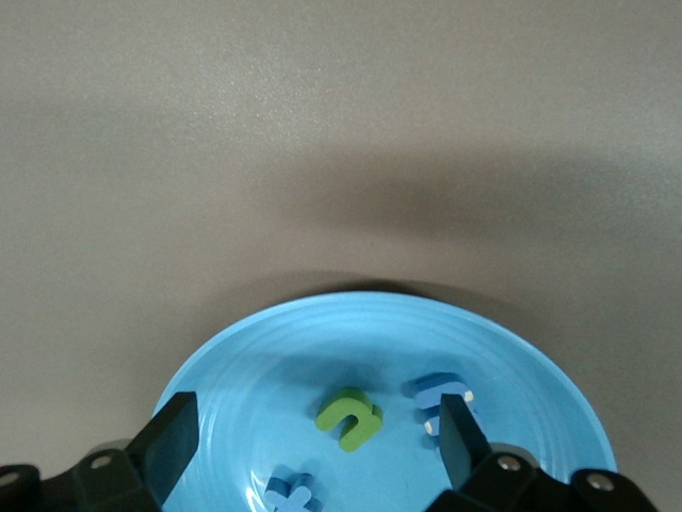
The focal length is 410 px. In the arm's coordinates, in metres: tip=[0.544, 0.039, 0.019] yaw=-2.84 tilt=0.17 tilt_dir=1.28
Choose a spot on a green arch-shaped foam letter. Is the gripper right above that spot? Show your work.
Green arch-shaped foam letter: pixel (350, 417)
Spot straight below the gripper: (326, 386)
Offset right in the image ≈ 0.010 m
Offset up in the image ≈ -0.015 m
Image right, in the arm's axes = (cos(yaw), sin(yaw)) = (cos(-2.84), sin(-2.84)) = (-0.955, -0.297)
Image up, in the arm's axes = (-sin(yaw), cos(yaw)) = (0.297, -0.955)
Move = offset right · image right + offset up · image up = 0.010 · (-0.955, -0.297) + (-0.015) · (0.297, -0.955) = (-0.014, 0.011) m
New position = tip + move = (0.544, 0.039) + (-0.014, 0.011) = (0.530, 0.050) m
Distance to move = √((-0.014)² + 0.011²) = 0.018 m
Lined up (within 0.02 m)? 0.018 < 0.02, so yes
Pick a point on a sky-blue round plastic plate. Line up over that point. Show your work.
Sky-blue round plastic plate: pixel (533, 368)
Spot straight below the gripper: (326, 386)
Offset right in the image ≈ 0.083 m
Offset up in the image ≈ 0.019 m
Image right, in the arm's axes = (cos(yaw), sin(yaw)) = (cos(-2.84), sin(-2.84)) = (-0.955, -0.297)
Image up, in the arm's axes = (-sin(yaw), cos(yaw)) = (0.297, -0.955)
Move = offset right · image right + offset up · image up = 0.083 · (-0.955, -0.297) + 0.019 · (0.297, -0.955) = (-0.074, -0.043) m
New position = tip + move = (0.544, 0.039) + (-0.074, -0.043) = (0.470, -0.004) m
Distance to move = √((-0.074)² + (-0.043)²) = 0.086 m
Lined up already (within 0.02 m)? 0.086 ≥ 0.02, so no
